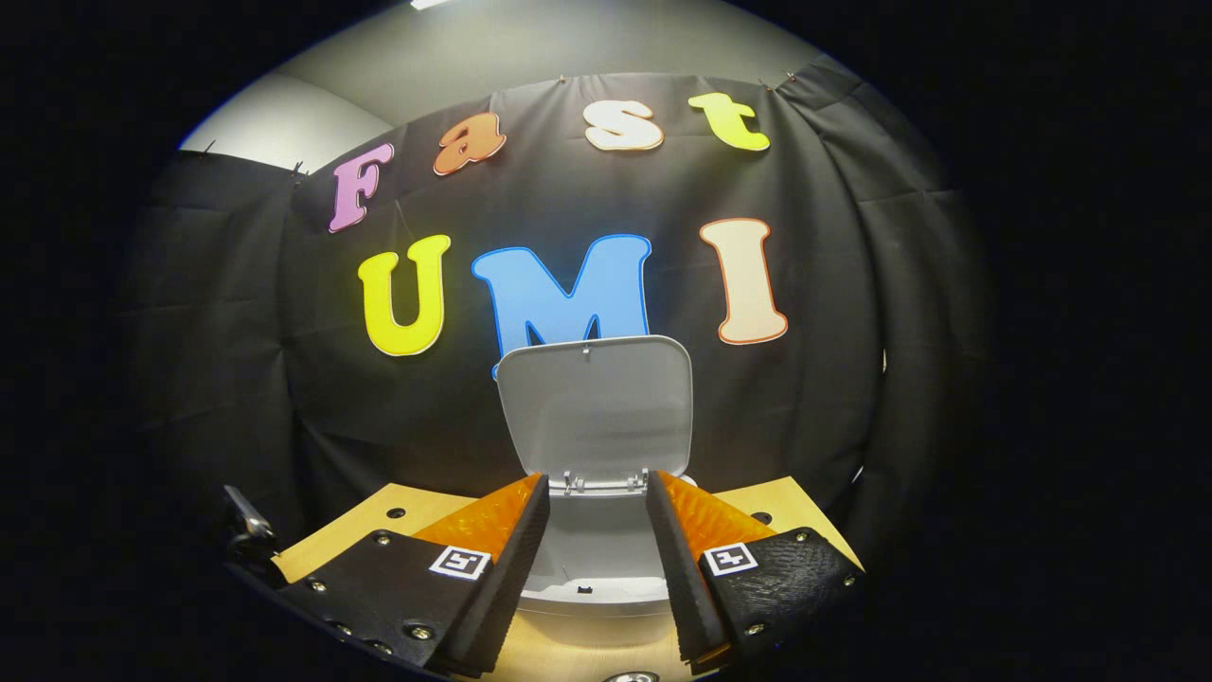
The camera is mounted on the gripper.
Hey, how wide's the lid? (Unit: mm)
183 mm.
